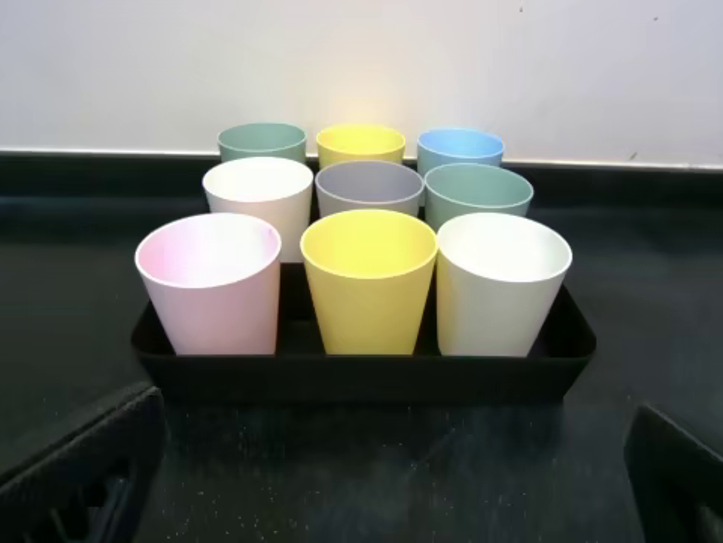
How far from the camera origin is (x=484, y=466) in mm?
256

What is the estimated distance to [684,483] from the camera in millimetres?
79

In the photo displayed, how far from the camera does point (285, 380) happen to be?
0.906 feet

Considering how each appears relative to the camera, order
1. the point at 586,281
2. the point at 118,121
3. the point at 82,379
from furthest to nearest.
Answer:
the point at 118,121 > the point at 586,281 > the point at 82,379

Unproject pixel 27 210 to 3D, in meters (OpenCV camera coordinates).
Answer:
(-0.342, -0.063, 0.504)

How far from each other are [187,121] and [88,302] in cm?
21.1

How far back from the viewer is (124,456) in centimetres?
8.5

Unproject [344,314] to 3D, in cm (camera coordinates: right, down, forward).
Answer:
(-0.9, 2.3, 26.6)

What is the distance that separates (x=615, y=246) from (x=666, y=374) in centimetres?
17.6

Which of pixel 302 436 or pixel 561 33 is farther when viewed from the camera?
pixel 561 33

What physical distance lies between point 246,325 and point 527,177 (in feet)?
1.16

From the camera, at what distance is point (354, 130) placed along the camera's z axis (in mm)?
468

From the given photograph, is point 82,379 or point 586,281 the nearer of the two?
point 82,379

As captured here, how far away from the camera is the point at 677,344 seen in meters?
0.34

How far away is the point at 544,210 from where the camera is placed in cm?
50.8

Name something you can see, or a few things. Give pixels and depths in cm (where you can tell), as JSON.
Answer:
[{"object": "black tray", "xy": [562, 355]}, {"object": "yellow cup", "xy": [369, 279], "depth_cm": 24.5}, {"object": "pink cup", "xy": [211, 282]}, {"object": "white cup", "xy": [502, 282], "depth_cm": 25.0}]

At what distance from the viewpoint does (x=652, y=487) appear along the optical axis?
0.09m

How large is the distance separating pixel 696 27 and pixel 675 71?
0.04 m
